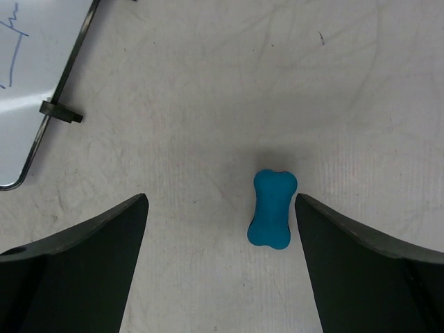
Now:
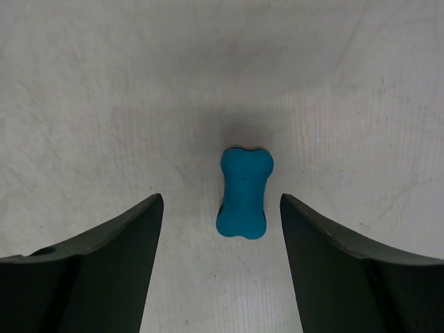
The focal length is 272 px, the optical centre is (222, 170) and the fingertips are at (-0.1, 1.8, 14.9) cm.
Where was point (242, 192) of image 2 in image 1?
[270, 206]
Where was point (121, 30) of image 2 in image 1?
[184, 80]
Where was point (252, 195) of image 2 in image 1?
[278, 210]
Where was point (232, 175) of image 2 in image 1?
[262, 192]
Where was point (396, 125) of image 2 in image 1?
[405, 157]
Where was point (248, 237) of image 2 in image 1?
[274, 247]
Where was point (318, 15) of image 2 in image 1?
[334, 70]
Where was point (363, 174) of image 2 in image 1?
[378, 198]
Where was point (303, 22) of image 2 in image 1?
[322, 75]
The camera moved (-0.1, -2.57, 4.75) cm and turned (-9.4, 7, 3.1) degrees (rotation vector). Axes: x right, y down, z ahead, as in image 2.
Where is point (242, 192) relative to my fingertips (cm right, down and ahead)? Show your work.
In image 1: (270, 206)
Lens distortion: small
Without the rotation = (270, 206) rotated by (9.4, -7, -3.1) degrees = (237, 159)
Parallax in y = 159 − 192 = -33 px
Pixels from centre = 159 − 170 = -11 px
Depth = (focal length × move down − pixels from centre × move ahead) / parallax = (272 × (-2.57) − (-11) × 4.75) / (-33) = (-699.04 − (-52.25)) / (-33) = -646.79 / (-33) = 19.6 cm
Right of the camera = (x − centre x) × depth / focal length = (242 − 222) × 19.6 / 272 = 1.4 cm
Down from the camera = (y − centre y) × depth / focal length = (192 − 170) × 19.6 / 272 = 1.6 cm
Offset = (right, down, depth) − fingertips = (1.4, 1.6, 19.6) − (-0.1, 1.8, 14.9) = (1.5, -0.2, 4.7) cm
If I closed now, would that point be between the fingertips? no
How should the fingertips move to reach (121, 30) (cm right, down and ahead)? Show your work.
In image 1: (184, 80)
Lens distortion: small
Without the rotation = (184, 80) rotated by (9.4, -7, -3.1) degrees = (139, 27)
Parallax in x = 139 − 121 = 18 px
Pixels from centre = 139 − 222 = -83 px
Depth = (focal length × move right − pixels from centre × move ahead) / parallax = (272 × (-0.1) − (-83) × 4.75) / 18 = (-27.2 − (-394.25)) / 18 = 367.05 / 18 = 20.4 cm
Right of the camera ≈ -7.7 cm
Down from the camera ≈ -10.6 cm
Offset = (right, down, depth) − fingertips = (-7.7, -10.6, 20.4) − (-0.1, 1.8, 14.9) = (-7.6, -12.4, 5.5) cm
If I closed now, would that point be between the fingertips? no
